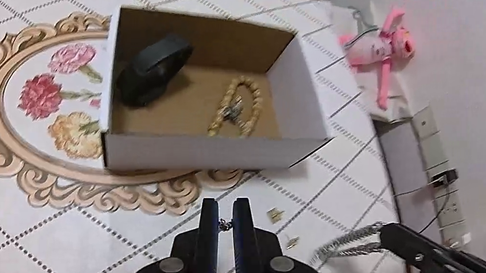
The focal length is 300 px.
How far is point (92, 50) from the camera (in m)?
0.269
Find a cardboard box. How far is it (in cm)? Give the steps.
Position in the image: (293, 108)
Edge pixels: (214, 17), (215, 168)
Size in the image = √((215 − 214)² + (168 − 17)²) = 151 px
Actual size ≈ 13.2 cm
Distance from the camera = focal length × actual size ÷ size in the image = 300 × 13.2 ÷ 151 = 26.2 cm
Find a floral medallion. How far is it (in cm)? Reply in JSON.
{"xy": [25, 102], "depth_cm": 22.2}
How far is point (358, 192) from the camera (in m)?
0.301
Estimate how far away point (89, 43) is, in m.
0.272
